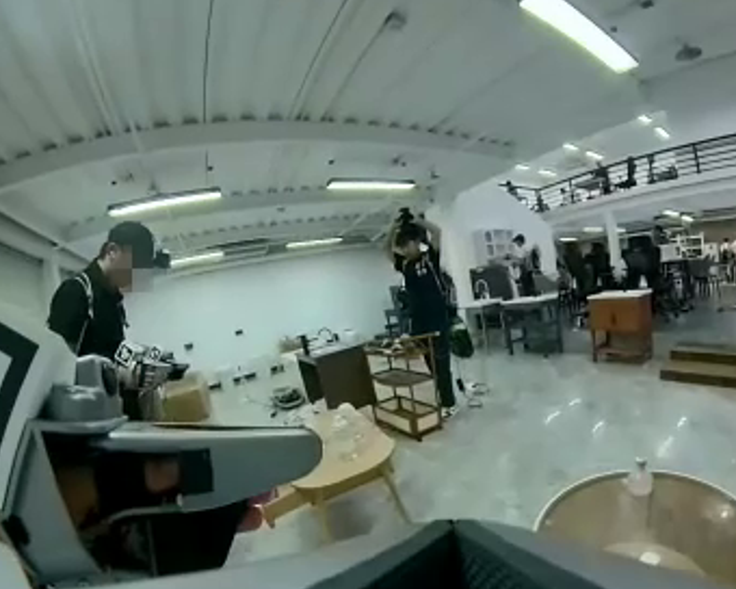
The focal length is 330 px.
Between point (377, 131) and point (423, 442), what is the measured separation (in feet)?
9.705

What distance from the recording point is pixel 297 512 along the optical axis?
1.698 m

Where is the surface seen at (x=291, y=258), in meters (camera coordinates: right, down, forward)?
(-1.391, -0.653, 6.161)

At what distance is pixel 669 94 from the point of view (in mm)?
2099

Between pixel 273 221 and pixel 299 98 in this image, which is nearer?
pixel 299 98

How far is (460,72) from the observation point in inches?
97.31

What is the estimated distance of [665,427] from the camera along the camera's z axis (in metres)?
1.373

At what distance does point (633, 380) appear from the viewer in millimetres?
2201

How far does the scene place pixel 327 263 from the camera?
20.476 feet

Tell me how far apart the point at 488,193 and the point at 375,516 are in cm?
538.4

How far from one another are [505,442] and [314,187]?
166.59 inches

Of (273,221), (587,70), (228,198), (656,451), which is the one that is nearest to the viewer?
(656,451)

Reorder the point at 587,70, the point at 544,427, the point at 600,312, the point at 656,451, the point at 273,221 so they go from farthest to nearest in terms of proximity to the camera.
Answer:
1. the point at 273,221
2. the point at 600,312
3. the point at 587,70
4. the point at 544,427
5. the point at 656,451

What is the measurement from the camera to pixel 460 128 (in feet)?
11.506

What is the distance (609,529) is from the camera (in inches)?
23.65

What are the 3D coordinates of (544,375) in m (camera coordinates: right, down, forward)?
(1.798, 0.812, 2.954)

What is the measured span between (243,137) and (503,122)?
2625 millimetres

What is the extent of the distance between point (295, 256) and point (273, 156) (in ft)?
8.616

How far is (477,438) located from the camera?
205.4cm

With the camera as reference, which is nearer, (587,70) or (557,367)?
(587,70)

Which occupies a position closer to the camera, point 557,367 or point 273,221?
point 557,367

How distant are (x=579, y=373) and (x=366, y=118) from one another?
330.7cm

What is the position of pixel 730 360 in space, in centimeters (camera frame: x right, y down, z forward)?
(299.2, 42.3, 163.6)
